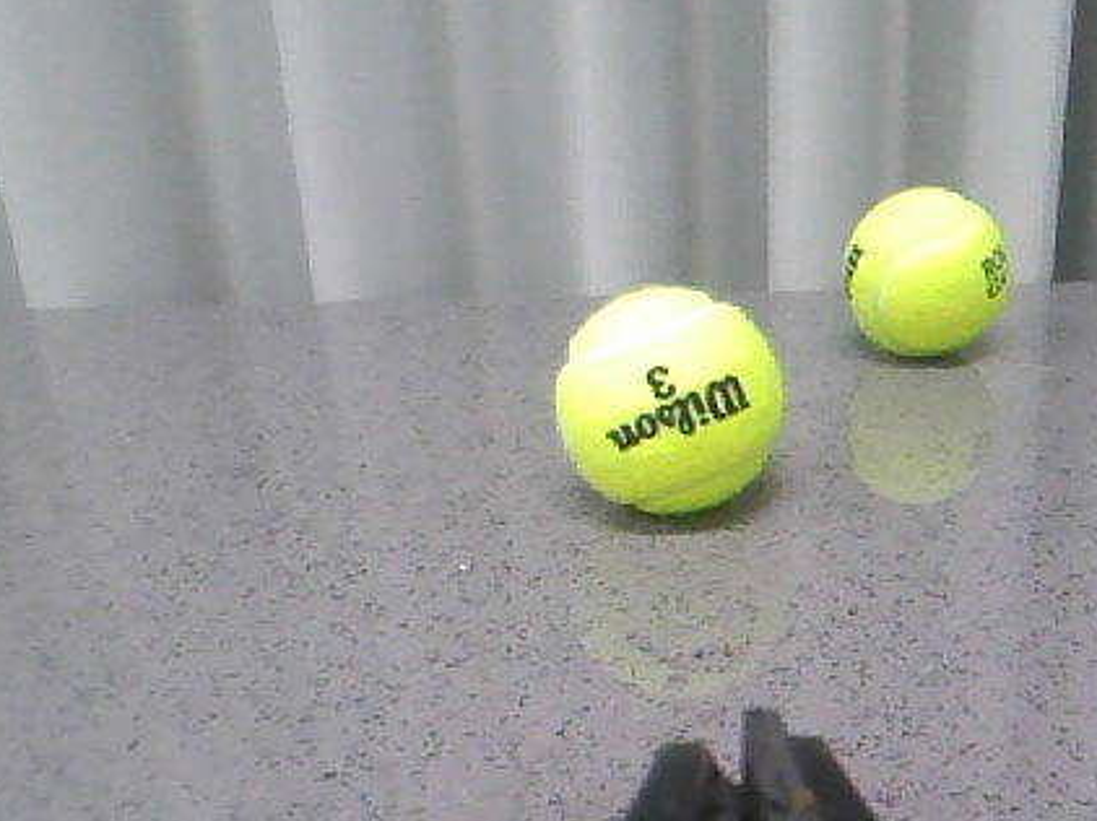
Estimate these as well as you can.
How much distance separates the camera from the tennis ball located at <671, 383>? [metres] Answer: 0.350 metres
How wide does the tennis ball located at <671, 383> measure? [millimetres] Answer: 65 millimetres
